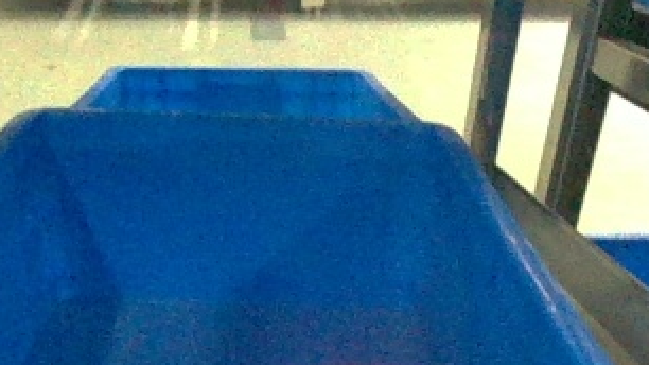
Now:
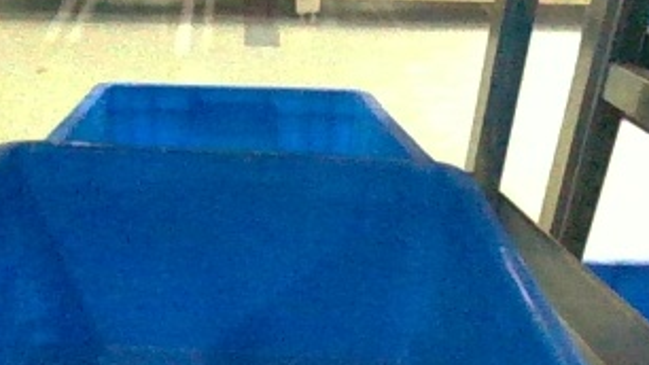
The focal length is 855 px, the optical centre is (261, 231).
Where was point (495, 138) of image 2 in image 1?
[489, 116]
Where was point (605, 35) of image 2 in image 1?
[592, 9]
